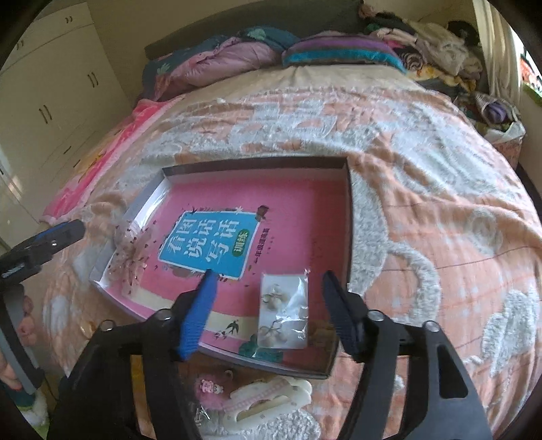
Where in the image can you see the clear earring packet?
(284, 311)

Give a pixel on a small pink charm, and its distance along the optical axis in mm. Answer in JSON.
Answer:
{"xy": [211, 386], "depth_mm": 119}

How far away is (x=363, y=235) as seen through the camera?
7.80 inches

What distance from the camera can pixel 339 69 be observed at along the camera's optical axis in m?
0.675

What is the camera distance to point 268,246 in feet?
0.705

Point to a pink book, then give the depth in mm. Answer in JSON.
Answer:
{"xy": [305, 210], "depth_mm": 237}

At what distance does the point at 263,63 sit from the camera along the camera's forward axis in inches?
36.83

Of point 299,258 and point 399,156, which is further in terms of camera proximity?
point 399,156

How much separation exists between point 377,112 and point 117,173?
0.704 metres

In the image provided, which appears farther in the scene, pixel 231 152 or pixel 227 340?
pixel 231 152

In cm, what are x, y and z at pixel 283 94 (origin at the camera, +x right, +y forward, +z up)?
(4.0, 51.3, 36.6)

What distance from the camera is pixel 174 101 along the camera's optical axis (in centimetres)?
92.0

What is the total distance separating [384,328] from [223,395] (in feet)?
0.435

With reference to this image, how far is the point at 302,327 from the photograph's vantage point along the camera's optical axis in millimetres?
148

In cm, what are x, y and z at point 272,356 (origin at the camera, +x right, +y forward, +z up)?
(0.3, 14.3, -10.9)

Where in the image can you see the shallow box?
[349, 216]

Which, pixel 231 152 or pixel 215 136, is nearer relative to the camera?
pixel 231 152

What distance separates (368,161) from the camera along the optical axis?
0.261 metres

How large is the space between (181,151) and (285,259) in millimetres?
352

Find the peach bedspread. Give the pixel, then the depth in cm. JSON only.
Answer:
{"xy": [423, 210], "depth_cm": 19.0}

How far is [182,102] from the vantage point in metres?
0.872

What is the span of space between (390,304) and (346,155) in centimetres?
21.5
